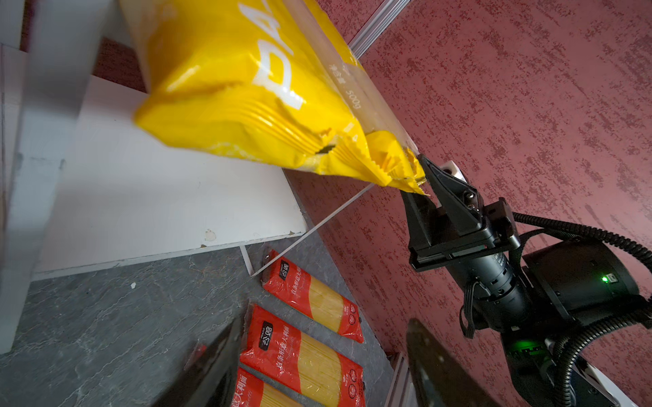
Relative to the long yellow pasta pack at (245, 98), the red spaghetti pack at (293, 286) in camera depth is farther.
Sliding the red spaghetti pack at (293, 286) over to the long yellow pasta pack at (245, 98) would move it in the image in this vertical direction: up.
